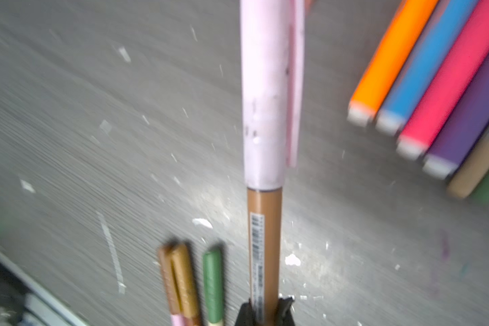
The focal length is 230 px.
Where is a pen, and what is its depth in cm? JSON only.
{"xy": [189, 305], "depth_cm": 18.8}
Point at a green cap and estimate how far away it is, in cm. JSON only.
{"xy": [212, 260], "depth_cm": 17.2}
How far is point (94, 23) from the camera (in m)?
0.175
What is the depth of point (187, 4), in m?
0.152
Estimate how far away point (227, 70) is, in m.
0.153
